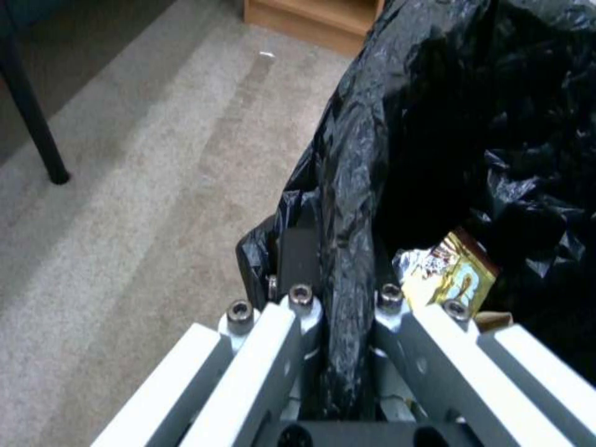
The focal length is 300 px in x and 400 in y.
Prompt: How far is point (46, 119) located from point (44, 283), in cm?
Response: Roughly 30 centimeters

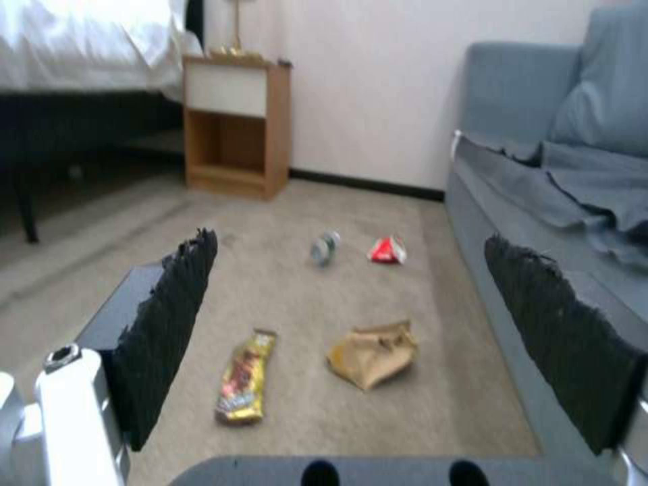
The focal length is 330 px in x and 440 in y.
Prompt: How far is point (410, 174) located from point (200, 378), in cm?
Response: Roughly 137 centimeters

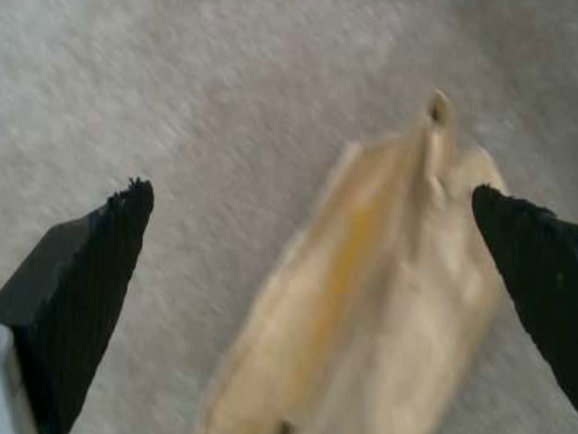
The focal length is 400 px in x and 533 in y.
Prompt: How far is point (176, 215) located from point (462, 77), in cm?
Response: Roughly 20 centimeters

